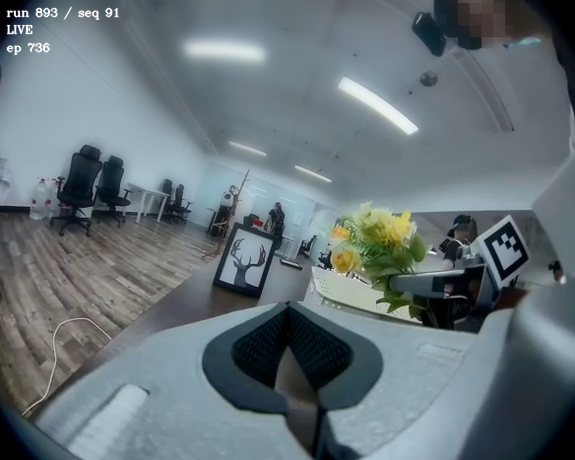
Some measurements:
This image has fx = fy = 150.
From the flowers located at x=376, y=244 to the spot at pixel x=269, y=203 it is 5.00 m.
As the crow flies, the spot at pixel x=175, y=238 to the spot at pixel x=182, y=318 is 3.26 m.
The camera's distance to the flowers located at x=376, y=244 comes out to 0.20 m.
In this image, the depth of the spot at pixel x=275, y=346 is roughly 0.08 m.
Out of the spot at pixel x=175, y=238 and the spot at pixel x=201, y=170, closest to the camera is the spot at pixel x=175, y=238.
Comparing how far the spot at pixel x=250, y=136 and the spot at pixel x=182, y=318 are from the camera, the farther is the spot at pixel x=250, y=136.
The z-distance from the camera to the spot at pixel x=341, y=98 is 2.24 m.
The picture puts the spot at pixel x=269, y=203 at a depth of 5.05 m.
